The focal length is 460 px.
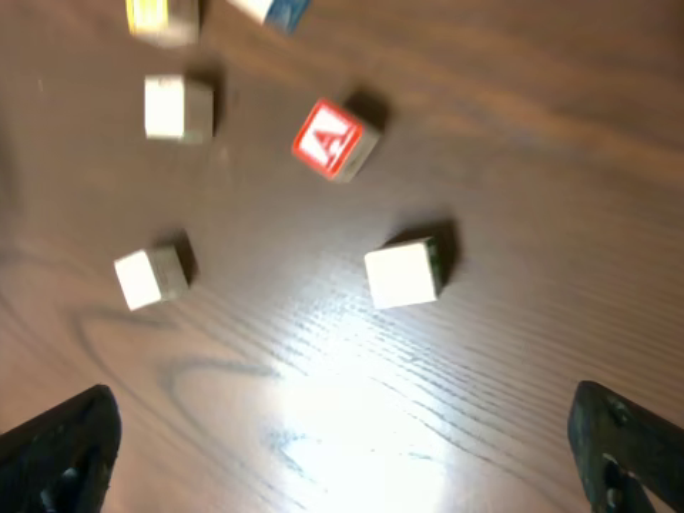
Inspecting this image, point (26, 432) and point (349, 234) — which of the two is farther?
point (349, 234)

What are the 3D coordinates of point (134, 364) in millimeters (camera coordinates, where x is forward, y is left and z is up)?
(347, 157, -82)

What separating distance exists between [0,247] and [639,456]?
0.462 meters

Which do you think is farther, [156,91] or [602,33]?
[156,91]

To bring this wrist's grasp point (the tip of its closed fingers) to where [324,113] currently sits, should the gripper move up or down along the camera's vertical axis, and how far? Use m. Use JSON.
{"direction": "up", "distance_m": 0.108}

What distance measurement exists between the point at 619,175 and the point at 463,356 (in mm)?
119

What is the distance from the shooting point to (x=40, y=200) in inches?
14.20

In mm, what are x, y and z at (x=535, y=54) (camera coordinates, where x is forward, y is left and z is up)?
(225, -94, 98)

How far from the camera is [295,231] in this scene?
0.284 meters

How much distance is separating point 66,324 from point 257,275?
0.188m

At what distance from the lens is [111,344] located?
1.158ft

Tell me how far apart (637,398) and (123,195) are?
339mm

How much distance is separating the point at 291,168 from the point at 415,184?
0.076 metres

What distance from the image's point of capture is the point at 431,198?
0.252 meters

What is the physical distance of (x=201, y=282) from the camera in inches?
12.37

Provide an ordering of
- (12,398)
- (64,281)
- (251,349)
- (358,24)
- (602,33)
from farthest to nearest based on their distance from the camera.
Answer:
(12,398) → (64,281) → (251,349) → (358,24) → (602,33)

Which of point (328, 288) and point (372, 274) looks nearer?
point (372, 274)

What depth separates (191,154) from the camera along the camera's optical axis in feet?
0.996

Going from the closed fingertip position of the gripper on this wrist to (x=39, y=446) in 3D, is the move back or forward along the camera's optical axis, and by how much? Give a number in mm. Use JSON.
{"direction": "back", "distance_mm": 25}

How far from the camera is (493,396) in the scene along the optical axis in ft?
0.832

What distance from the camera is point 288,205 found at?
28.3 centimetres

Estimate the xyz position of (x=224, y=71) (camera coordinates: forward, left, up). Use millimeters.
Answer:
(287, 74, 116)

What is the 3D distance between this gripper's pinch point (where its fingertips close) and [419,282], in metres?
0.144

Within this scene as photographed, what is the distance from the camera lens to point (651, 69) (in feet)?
0.686

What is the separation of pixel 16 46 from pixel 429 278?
0.361 meters

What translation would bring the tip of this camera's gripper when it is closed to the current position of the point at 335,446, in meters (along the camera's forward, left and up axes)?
(0.199, 0.002, -0.086)

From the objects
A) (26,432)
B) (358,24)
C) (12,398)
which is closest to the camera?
(26,432)
